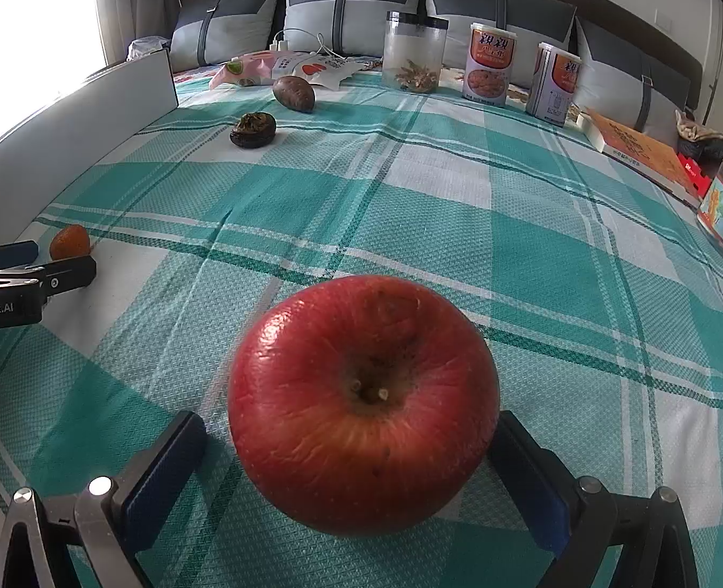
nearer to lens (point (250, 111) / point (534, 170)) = Point (534, 170)
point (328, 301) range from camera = 0.078 meters
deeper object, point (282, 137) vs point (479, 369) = Point (282, 137)
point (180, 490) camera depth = 0.076 meters
